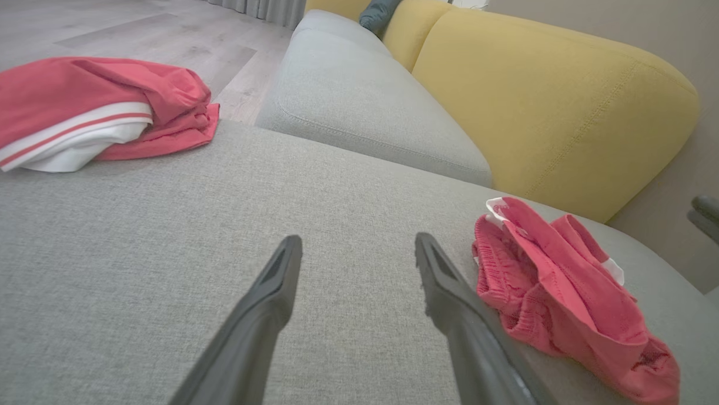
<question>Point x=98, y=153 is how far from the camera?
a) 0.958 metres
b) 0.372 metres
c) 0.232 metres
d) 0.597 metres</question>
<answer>c</answer>
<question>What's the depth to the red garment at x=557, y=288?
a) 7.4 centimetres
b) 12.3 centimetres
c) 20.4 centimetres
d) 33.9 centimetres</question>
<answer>c</answer>
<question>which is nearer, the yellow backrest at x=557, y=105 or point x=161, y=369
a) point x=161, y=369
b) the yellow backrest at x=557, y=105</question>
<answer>a</answer>
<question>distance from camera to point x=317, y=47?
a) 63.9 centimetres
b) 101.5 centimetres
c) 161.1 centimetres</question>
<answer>b</answer>
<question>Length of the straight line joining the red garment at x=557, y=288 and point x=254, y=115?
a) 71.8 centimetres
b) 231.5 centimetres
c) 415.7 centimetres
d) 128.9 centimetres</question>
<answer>d</answer>
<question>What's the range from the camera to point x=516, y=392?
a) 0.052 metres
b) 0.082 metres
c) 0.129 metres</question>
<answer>a</answer>
